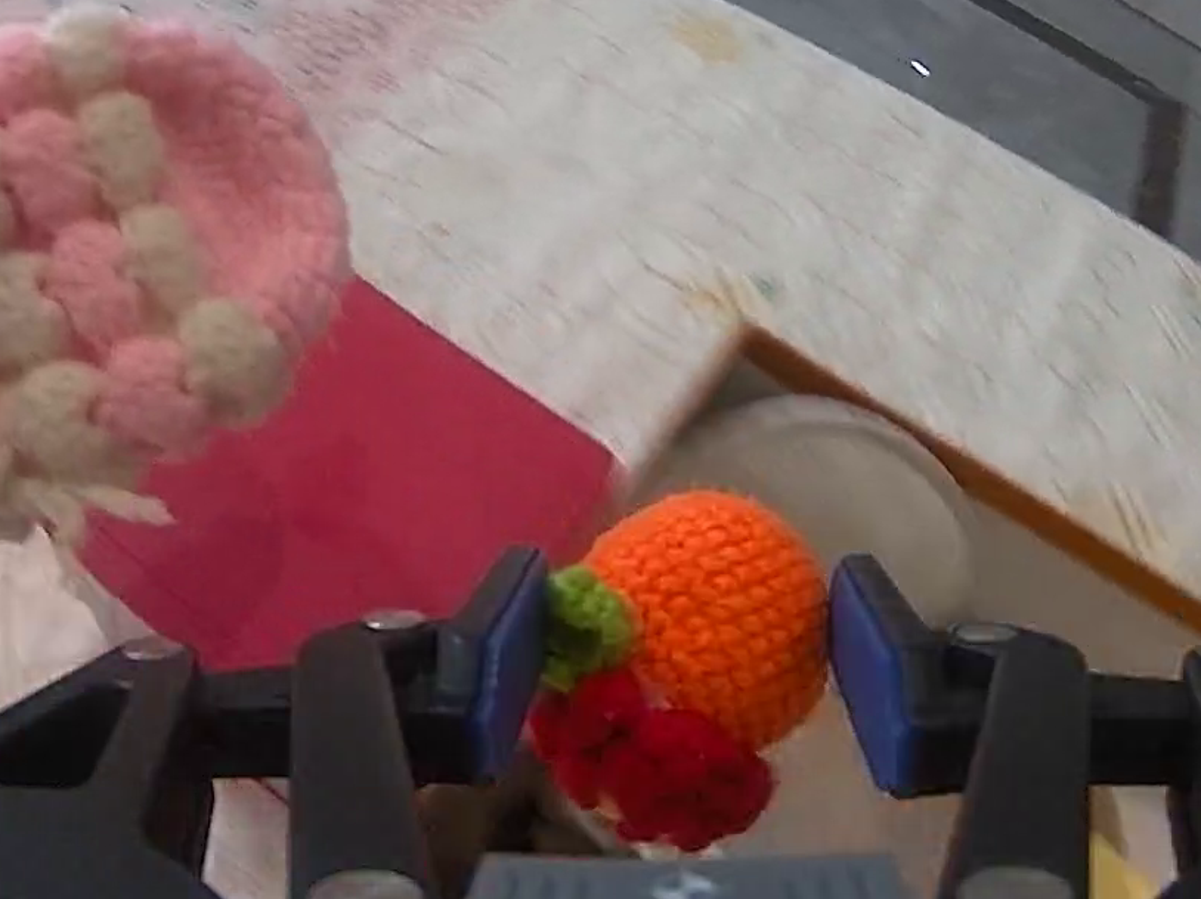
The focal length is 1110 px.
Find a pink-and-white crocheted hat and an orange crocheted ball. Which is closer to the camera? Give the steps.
Pink-and-white crocheted hat: at (148, 205), depth ≈ 16.3 cm
Orange crocheted ball: at (723, 585), depth ≈ 13.6 cm
Compare the depths: 13.6 < 16.3
Closer: orange crocheted ball
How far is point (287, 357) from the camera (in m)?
0.174
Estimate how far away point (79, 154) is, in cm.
15.7
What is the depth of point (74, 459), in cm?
15.7
